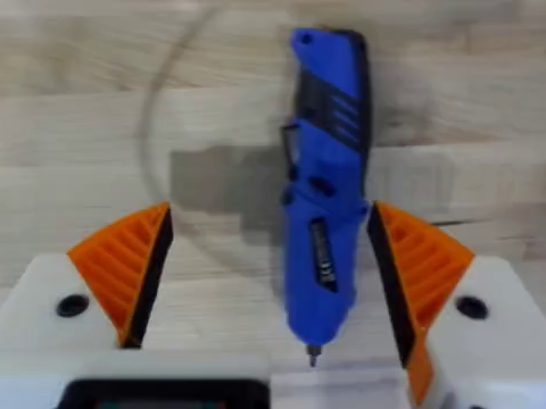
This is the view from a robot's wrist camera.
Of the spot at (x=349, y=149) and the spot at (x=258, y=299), the spot at (x=349, y=149) is higher.
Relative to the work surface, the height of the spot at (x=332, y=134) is 4 centimetres.
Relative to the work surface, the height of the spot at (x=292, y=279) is 4 centimetres.
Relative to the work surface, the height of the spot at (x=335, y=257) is 4 centimetres.
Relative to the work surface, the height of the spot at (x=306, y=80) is 3 centimetres.
